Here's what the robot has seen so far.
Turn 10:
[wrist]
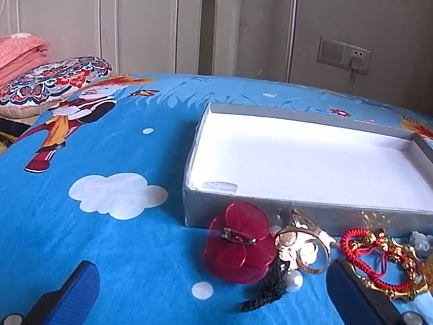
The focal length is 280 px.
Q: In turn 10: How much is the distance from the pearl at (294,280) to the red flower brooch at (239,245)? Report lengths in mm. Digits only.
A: 39
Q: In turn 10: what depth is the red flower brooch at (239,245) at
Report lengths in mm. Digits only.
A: 153
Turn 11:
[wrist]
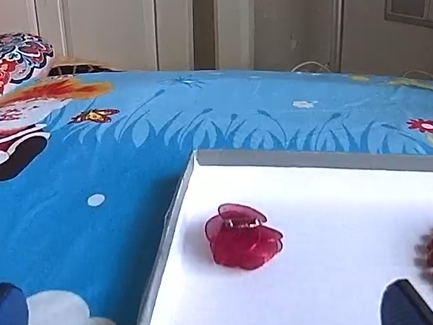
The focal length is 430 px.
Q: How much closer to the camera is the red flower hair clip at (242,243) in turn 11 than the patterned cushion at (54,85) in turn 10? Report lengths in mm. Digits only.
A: 340
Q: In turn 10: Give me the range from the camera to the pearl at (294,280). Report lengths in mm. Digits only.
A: 150
